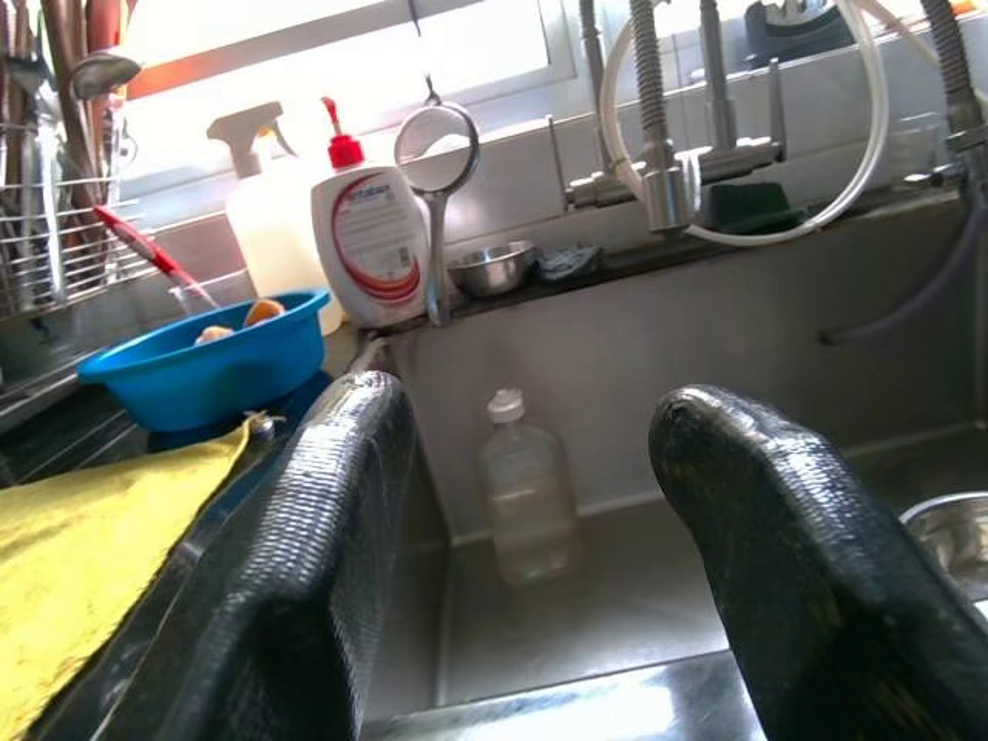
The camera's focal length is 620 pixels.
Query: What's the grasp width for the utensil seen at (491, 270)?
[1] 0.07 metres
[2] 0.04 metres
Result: [1] 0.07 metres
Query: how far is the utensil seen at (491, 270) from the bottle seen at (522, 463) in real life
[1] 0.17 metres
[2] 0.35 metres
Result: [1] 0.17 metres
